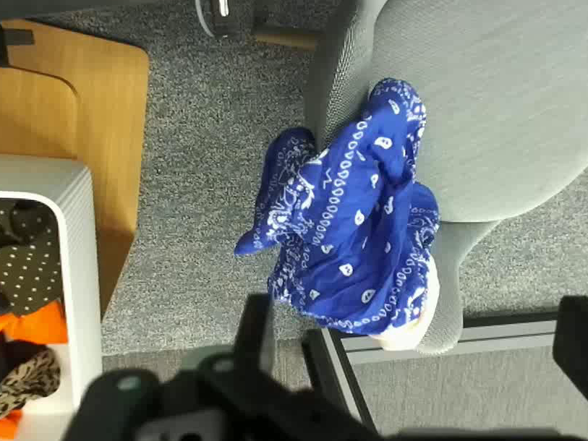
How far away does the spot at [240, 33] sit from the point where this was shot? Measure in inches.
roughly 48.7 inches
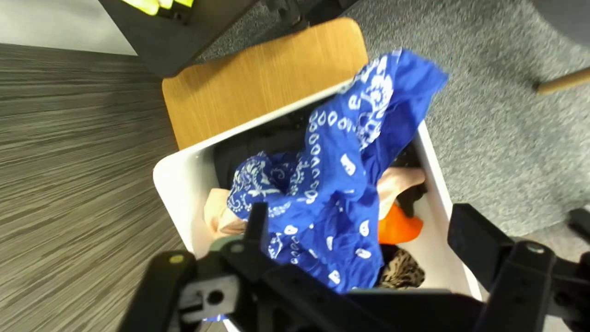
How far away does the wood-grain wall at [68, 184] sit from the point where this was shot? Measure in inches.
roughly 19.9 inches
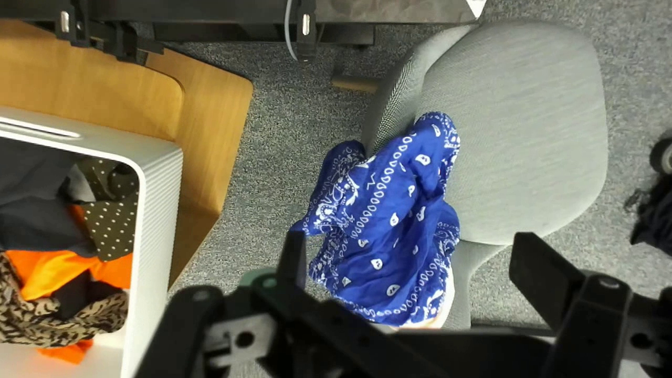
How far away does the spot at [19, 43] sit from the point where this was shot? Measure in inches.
roughly 19.8 inches
